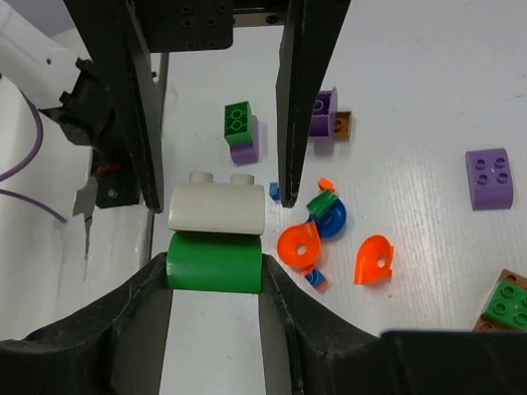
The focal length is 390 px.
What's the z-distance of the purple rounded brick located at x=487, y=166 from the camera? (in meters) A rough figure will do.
Estimated at 0.37 meters.
